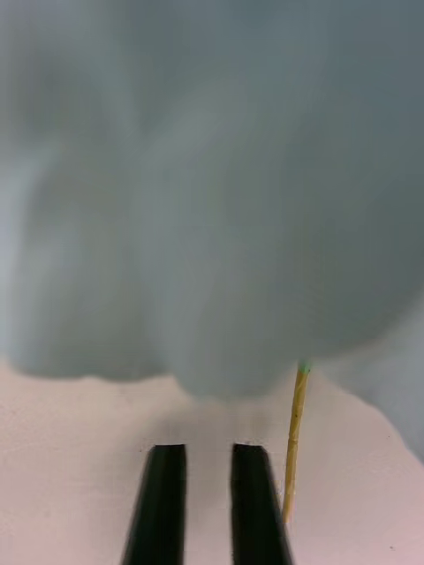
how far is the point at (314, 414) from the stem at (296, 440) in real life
1.2 cm
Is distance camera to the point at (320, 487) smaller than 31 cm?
yes
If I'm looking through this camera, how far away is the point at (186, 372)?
11.0 cm
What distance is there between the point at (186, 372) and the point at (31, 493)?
6.8 cm
